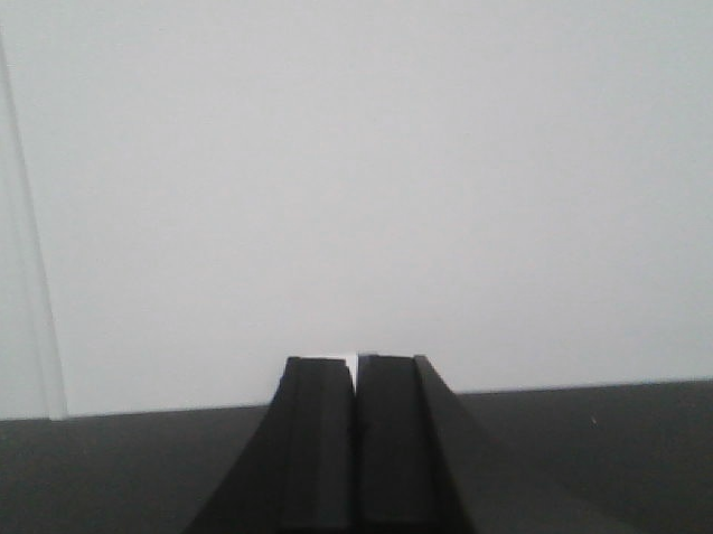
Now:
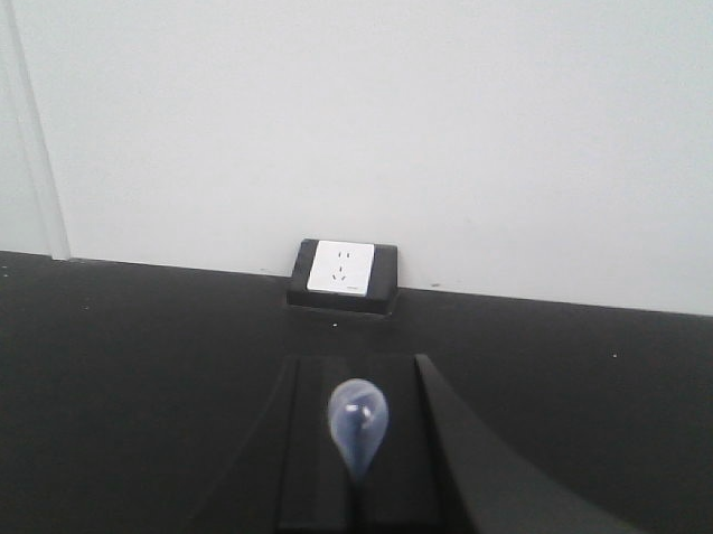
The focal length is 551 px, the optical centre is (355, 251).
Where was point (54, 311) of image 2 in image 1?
[53, 458]
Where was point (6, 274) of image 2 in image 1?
[5, 438]
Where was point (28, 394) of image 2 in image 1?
[32, 521]
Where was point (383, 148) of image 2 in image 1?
[352, 263]
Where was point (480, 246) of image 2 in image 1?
[453, 339]
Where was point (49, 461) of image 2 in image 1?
out of view
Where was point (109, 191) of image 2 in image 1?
[107, 344]
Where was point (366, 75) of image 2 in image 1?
[329, 205]
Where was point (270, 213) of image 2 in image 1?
[258, 339]
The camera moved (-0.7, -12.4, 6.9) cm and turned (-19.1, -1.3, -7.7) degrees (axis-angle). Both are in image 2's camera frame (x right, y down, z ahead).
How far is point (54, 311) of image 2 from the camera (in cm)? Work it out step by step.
Same point in image 1: (53, 458)
Lens distortion: small
Corrected for the turn = (53, 458) rotated by (19.1, 1.3, 7.7) degrees = (73, 227)
Shift in y = 227 - 311 = -84 px
Pixels from centre = 227 - 251 = -24 px
Depth = (focal length · move down - pixels from centre · move ahead) / shift = (551 · (-12.4) - (-24) · 6.9) / (-84) = (-6832.4 - (-165.6)) / (-84) = -6666.8 / (-84) = 79.4 cm
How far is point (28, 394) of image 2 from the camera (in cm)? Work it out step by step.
Same point in image 1: (32, 521)
Lens distortion: small
Corrected for the turn = (32, 521) rotated by (19.1, 1.3, 7.7) degrees = (56, 278)
Shift in y = 278 - 394 = -116 px
Pixels from centre = 278 - 251 = 27 px
Depth = (focal length · move down - pixels from centre · move ahead) / shift = (551 · (-12.4) - 27 · 6.9) / (-116) = (-6832.4 - 186.3) / (-116) = -7018.7 / (-116) = 60.5 cm
